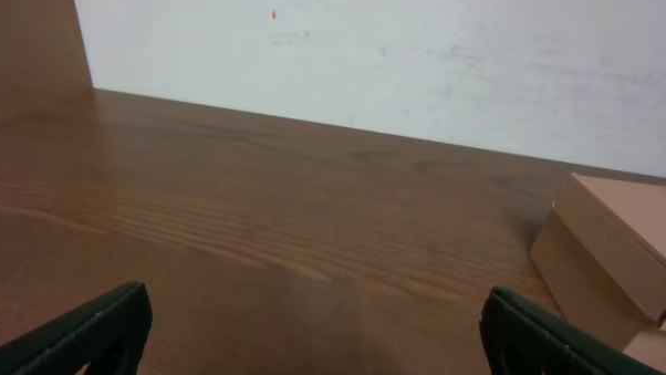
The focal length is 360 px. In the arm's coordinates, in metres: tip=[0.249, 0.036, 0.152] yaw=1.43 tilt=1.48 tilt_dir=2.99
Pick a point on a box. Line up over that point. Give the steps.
Box: at (597, 249)
Going straight down, the gripper lands: below the picture
Gap right in the picture: about 0.233 m
Gap up in the picture: about 0.145 m
Picture right, in the arm's axes = (cos(yaw), sin(yaw)) = (cos(1.43), sin(1.43)) = (0.140, 0.990)
Picture up, in the arm's axes = (-sin(yaw), cos(yaw)) = (-0.990, 0.140)
Move = gap right * picture right + gap up * picture up = 0.233 * (0.140, 0.990) + 0.145 * (-0.990, 0.140) = (-0.111, 0.251) m
New position = tip + move = (0.249, 0.036) + (-0.111, 0.251) = (0.138, 0.287) m
Distance to move = sqrt((-0.111)^2 + 0.251^2) = 0.274 m
Lined up to begin with (within 0.02 m)? 0.274 >= 0.02, so no
